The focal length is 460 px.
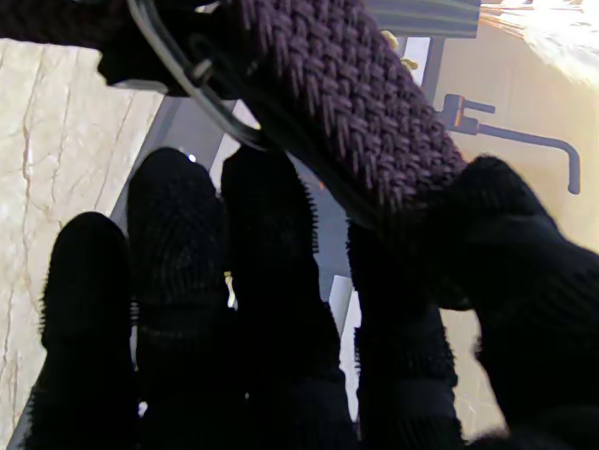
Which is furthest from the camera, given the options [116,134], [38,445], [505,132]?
[505,132]

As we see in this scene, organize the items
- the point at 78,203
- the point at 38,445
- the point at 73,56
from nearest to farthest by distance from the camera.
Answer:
the point at 38,445 → the point at 73,56 → the point at 78,203

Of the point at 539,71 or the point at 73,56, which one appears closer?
the point at 73,56

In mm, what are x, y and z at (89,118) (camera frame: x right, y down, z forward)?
(-181, -91, 399)

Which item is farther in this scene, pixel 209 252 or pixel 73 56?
pixel 73 56

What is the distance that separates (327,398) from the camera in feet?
0.32

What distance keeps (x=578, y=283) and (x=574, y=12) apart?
664mm

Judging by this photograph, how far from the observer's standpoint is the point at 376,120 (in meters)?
0.09

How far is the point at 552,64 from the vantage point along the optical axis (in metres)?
0.55

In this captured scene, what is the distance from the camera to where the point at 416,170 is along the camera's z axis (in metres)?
0.09

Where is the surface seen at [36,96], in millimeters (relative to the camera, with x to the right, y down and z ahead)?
(-182, -88, 320)

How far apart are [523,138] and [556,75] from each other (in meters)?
0.10

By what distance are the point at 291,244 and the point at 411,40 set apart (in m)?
0.54

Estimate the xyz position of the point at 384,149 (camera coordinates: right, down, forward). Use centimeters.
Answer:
(1.6, -1.4, 9.0)

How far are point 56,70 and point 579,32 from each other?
57.8 centimetres

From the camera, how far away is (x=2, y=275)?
0.33 meters

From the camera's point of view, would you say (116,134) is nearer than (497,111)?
Yes

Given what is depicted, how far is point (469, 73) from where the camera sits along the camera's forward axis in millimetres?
545

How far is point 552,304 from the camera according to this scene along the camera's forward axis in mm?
62

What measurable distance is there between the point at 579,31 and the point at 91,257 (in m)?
0.65

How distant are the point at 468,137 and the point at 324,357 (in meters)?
0.45

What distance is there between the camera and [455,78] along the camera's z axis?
54.2 cm

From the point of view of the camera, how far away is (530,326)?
0.06 metres
